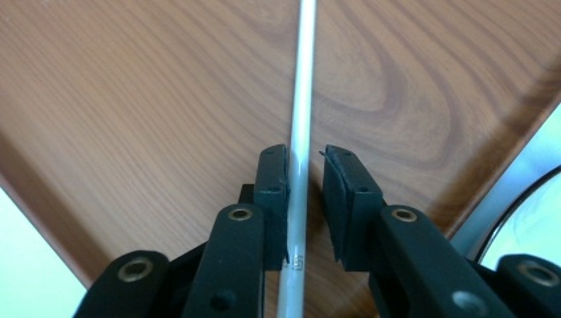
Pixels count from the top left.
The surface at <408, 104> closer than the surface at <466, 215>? No
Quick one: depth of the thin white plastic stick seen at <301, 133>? 11.4 cm
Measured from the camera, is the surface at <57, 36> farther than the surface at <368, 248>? Yes
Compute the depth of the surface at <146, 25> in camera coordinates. 12.4 cm
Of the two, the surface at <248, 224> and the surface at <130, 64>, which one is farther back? The surface at <130, 64>
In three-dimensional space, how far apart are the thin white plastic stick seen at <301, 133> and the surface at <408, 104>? 4.9 cm
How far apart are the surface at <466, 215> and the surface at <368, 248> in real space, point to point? 5.0 cm
